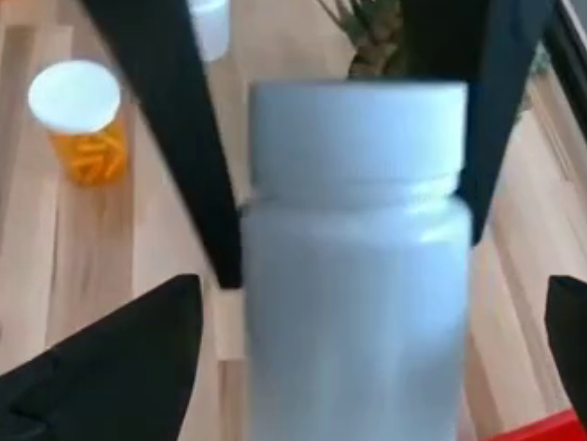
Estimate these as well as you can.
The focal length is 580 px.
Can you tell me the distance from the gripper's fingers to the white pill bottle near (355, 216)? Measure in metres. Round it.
Around 0.03 metres to the white pill bottle near (355, 216).

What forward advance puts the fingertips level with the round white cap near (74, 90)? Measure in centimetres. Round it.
21 centimetres from the fingertips.

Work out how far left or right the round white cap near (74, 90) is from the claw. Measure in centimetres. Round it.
That's 15 centimetres left.

